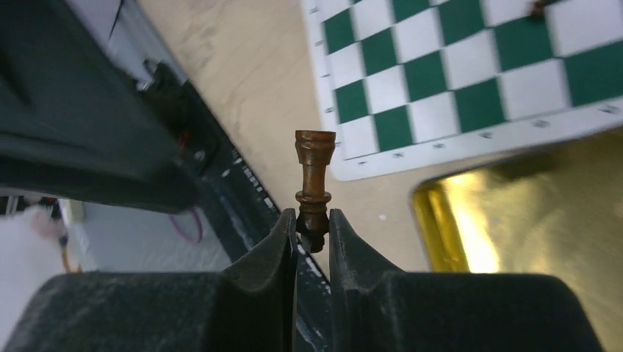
Q1. What's the as-the-crow-flies distance from point [117, 255] to point [554, 95]?
Options: 148.0 cm | 73.8 cm | 36.8 cm
A1. 73.8 cm

Q2. Assess if point [366, 270] is at a larger distance from the camera than point [501, 69].
Options: Yes | No
A2. No

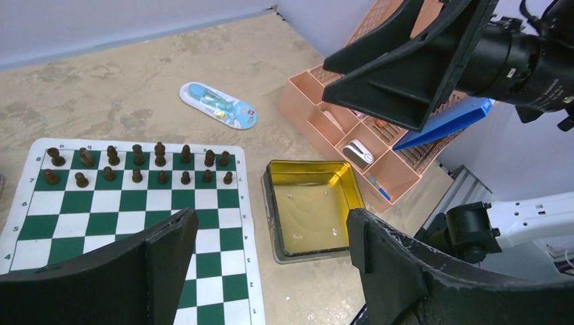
Q3. What's the as-the-crow-flies distance from point [280, 195] to point [246, 31]?
Options: 25.6 cm | 49.5 cm
A3. 49.5 cm

Q4. Assess if point [246, 31] is at a larger distance from the camera than point [547, 42].
Options: Yes | No
A4. Yes

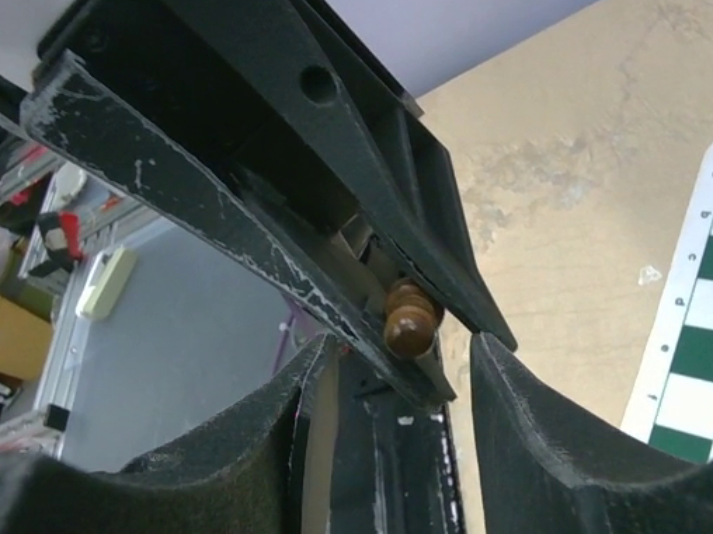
Q5. What's the as-the-crow-flies distance from point [675, 49] to point [672, 377]?
Options: 31.5 cm | 45.4 cm
A5. 31.5 cm

Q6. Assess if point [295, 62] is at a larger distance from the camera than point [4, 283].
Options: Yes | No
A6. No

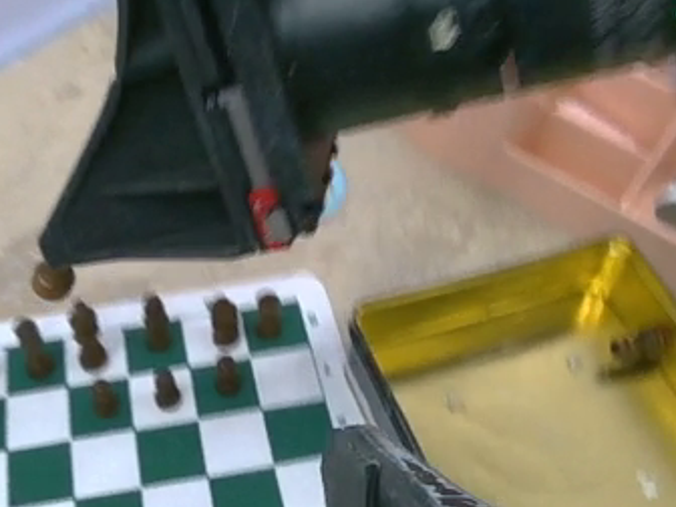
Q7. What's the as-the-crow-flies distance from point [93, 186] to point [272, 268]?
Options: 30.5 cm | 59.7 cm | 15.6 cm
A7. 30.5 cm

Q8. Assess if point [668, 35] is at a larger distance from the camera than point [272, 268].
Options: No | Yes
A8. No

